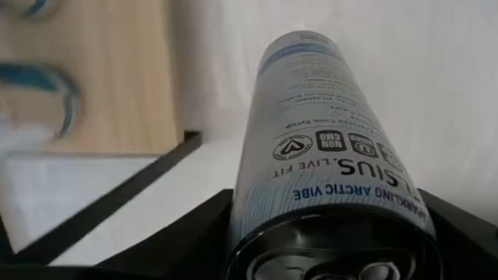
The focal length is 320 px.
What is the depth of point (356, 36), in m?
0.232
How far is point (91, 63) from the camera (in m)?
0.206
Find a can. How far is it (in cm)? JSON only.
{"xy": [21, 101], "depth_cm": 16.5}
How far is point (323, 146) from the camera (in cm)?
8.8
